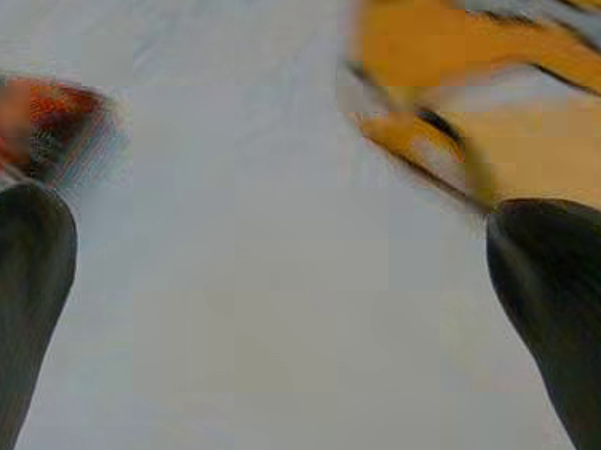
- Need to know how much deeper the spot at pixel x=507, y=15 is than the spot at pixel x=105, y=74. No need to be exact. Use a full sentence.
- Measured from the camera, the spot at pixel x=507, y=15 sits behind the spot at pixel x=105, y=74 by 7 cm.
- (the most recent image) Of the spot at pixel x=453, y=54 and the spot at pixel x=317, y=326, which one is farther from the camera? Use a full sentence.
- Of the spot at pixel x=317, y=326 and the spot at pixel x=453, y=54, the one with the larger depth is the spot at pixel x=453, y=54.
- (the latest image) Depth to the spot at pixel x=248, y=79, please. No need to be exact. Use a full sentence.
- The distance from the camera to the spot at pixel x=248, y=79 is 36 cm.
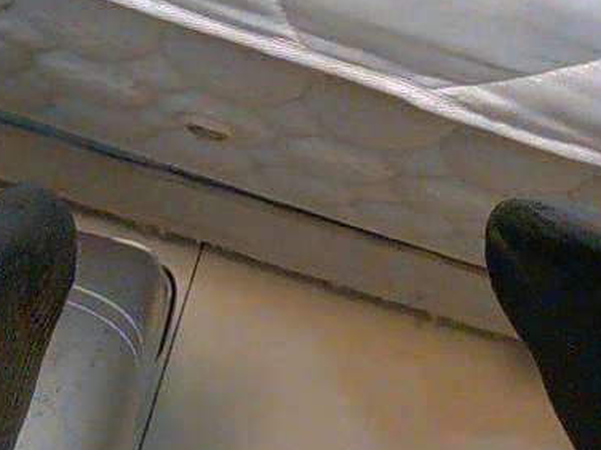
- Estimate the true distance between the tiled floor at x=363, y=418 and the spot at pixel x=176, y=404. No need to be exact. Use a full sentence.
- The actual distance between the tiled floor at x=363, y=418 and the spot at pixel x=176, y=404 is close to 19 cm.
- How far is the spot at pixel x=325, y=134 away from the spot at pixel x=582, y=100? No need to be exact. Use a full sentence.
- Taking depth into account, the spot at pixel x=325, y=134 and the spot at pixel x=582, y=100 are 12 cm apart.
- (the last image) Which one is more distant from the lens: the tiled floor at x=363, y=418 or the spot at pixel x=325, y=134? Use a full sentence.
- Of the tiled floor at x=363, y=418 and the spot at pixel x=325, y=134, the camera is farther from the tiled floor at x=363, y=418.
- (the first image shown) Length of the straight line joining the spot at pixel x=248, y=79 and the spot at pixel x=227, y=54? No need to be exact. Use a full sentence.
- The estimated distance from the spot at pixel x=227, y=54 to the spot at pixel x=248, y=79 is 3 cm.
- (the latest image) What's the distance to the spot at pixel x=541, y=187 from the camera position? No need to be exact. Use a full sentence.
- The scene depth at the spot at pixel x=541, y=187 is 32 cm.
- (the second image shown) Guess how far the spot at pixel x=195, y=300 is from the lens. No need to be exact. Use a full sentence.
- The estimated depth of the spot at pixel x=195, y=300 from the camera is 67 cm.
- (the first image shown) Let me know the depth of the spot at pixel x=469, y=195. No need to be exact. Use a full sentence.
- The distance between the lens and the spot at pixel x=469, y=195 is 29 cm.
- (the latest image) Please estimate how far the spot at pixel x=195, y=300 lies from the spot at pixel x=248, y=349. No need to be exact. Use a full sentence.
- The estimated distance from the spot at pixel x=248, y=349 to the spot at pixel x=195, y=300 is 7 cm.
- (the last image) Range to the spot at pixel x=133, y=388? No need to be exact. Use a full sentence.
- Along the camera's viewing axis, the spot at pixel x=133, y=388 is 19 cm out.
